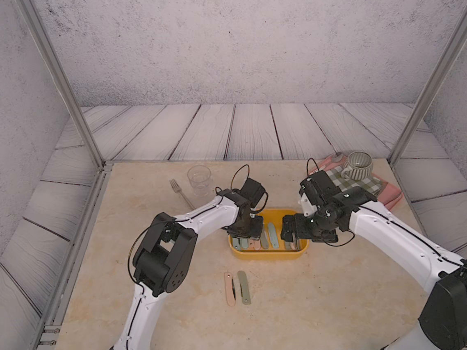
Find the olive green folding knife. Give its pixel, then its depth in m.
(242, 280), 0.920 m
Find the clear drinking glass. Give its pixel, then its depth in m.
(199, 175), 1.156 m
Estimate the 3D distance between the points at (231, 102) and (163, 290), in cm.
71.0
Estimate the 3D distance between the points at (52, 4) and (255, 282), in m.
0.956
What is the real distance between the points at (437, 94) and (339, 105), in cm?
30.2
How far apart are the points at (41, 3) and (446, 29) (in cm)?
113.1
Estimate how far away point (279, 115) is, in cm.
111.9
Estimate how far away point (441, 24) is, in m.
0.878
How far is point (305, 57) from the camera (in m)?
0.959
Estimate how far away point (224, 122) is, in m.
1.141
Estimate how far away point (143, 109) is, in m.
1.095
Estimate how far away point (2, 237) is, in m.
0.740
